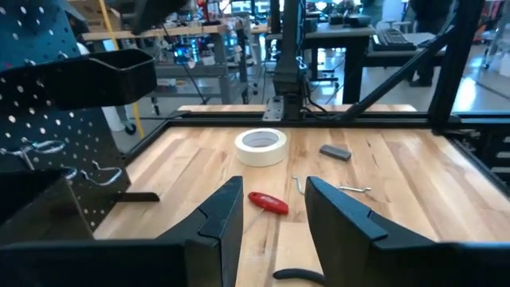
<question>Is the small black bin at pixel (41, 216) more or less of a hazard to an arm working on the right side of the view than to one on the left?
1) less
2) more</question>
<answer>1</answer>
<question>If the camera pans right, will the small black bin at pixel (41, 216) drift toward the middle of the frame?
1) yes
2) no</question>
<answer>2</answer>
